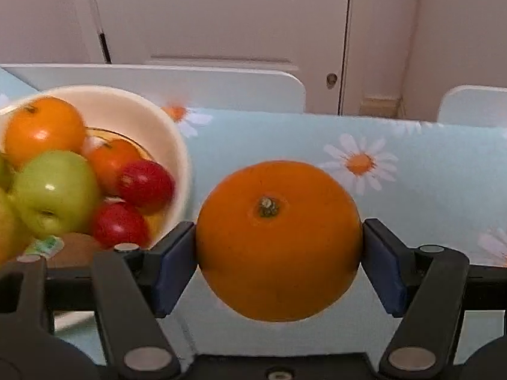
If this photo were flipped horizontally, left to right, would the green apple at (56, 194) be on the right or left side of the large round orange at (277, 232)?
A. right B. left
A
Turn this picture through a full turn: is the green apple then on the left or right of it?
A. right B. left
B
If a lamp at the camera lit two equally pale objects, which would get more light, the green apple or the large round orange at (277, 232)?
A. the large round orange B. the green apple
A
